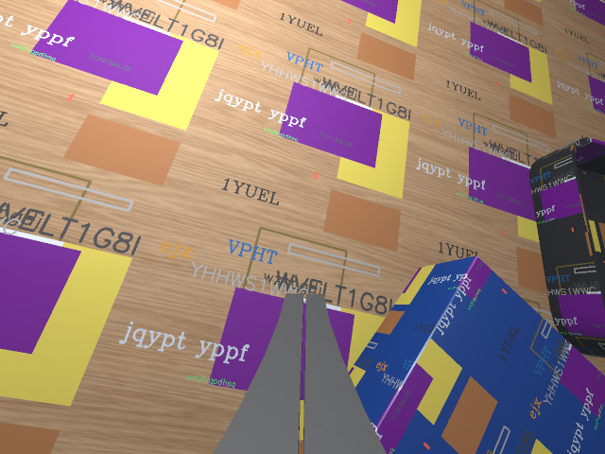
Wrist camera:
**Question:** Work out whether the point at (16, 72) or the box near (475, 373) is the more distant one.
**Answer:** the point at (16, 72)

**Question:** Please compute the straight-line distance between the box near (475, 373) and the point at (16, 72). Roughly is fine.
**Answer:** 17 inches

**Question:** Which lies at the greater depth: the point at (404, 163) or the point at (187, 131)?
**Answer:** the point at (404, 163)

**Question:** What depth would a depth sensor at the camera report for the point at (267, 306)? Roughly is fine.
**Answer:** 9 inches

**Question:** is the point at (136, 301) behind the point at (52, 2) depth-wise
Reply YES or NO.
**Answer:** NO

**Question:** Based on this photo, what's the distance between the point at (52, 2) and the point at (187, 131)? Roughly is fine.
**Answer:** 7 inches

